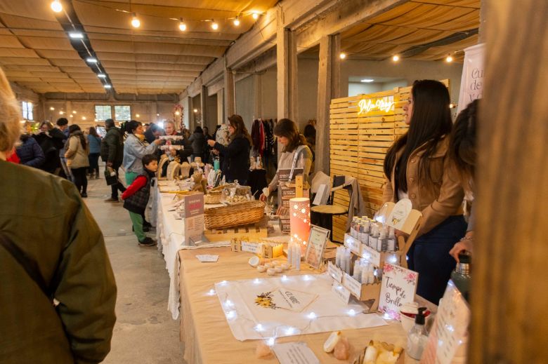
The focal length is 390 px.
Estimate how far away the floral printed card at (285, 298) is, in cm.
168.8
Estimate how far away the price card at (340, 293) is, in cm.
169.1
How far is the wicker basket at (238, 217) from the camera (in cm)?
259.2
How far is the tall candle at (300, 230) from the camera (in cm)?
223.2
